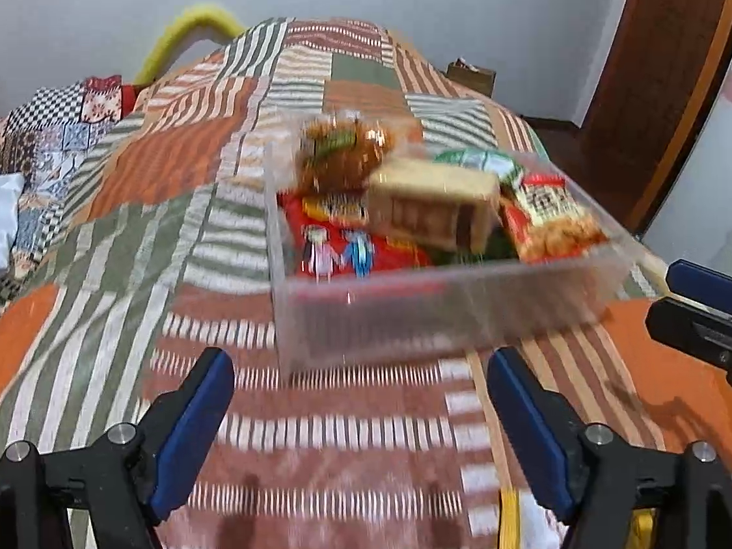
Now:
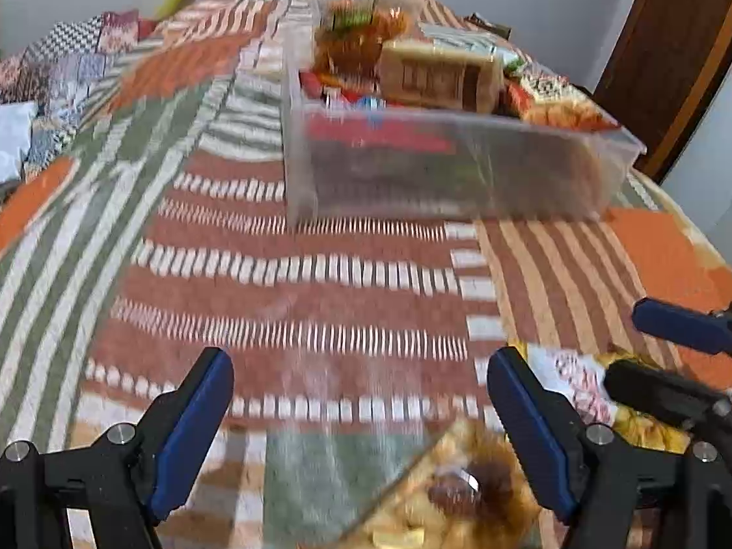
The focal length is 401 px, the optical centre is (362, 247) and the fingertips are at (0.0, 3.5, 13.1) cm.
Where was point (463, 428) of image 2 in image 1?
out of view
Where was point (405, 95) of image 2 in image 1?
[395, 231]
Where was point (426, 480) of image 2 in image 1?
out of view
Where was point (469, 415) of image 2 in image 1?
out of view
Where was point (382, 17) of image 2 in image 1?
[368, 140]
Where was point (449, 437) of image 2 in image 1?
out of view
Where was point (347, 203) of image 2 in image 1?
[339, 352]
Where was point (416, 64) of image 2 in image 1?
[407, 202]
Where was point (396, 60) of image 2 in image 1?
[385, 197]
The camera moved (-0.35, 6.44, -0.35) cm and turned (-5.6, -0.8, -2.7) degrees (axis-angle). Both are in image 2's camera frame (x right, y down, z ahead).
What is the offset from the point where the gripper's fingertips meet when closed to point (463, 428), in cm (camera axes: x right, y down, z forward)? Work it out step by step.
In image 1: out of view, so can't triangulate
Depth by eye ~ 12.4 cm
Right of the camera ~ 3.5 cm
Down from the camera ~ 6.2 cm
From the fingertips = (right, down, depth) - fingertips = (3.5, 6.2, 12.4) - (0.0, 3.5, 13.1) = (3.5, 2.7, -0.7) cm
Between the fingers? no
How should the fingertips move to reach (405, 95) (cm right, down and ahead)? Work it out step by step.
In image 1: (395, 231)
Lens distortion: too large to triangulate
Depth by eye ~ 23.9 cm
Right of the camera ~ 2.7 cm
Down from the camera ~ -9.6 cm
From the fingertips = (right, down, depth) - fingertips = (2.7, -9.6, 23.9) - (0.0, 3.5, 13.1) = (2.7, -13.1, 10.8) cm
Between the fingers? no
